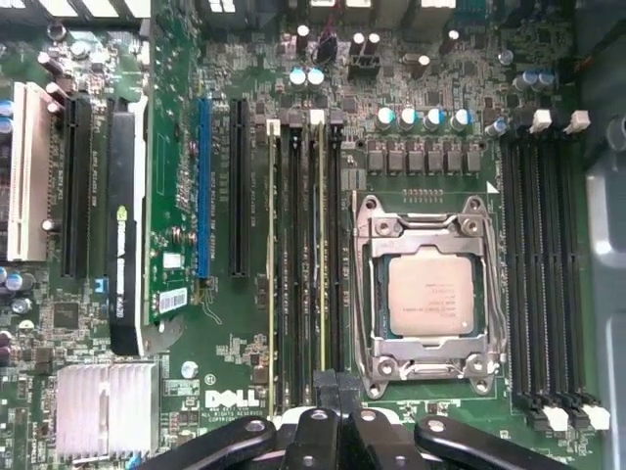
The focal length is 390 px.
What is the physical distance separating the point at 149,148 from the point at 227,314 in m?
0.10

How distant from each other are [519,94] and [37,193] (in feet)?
0.84

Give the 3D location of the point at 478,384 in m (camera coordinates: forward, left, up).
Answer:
(0.200, -0.087, -0.074)

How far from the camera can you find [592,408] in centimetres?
18.7

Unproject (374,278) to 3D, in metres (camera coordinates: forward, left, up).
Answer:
(0.197, -0.032, -0.019)

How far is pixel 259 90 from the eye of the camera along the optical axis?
0.671 feet

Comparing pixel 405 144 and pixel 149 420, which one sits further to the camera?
pixel 405 144

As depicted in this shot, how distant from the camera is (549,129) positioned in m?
0.20

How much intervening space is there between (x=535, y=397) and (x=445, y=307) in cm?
6.5

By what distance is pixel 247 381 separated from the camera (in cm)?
19.4

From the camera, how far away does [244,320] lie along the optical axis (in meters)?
0.20

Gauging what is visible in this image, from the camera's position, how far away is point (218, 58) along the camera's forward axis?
205 mm

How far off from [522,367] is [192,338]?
0.17 m

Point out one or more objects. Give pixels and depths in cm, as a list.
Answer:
- processor socket (430, 295): 19.4 cm
- finned heatsink (106, 405): 18.0 cm

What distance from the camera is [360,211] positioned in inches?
7.94

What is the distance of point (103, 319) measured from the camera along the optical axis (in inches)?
7.57
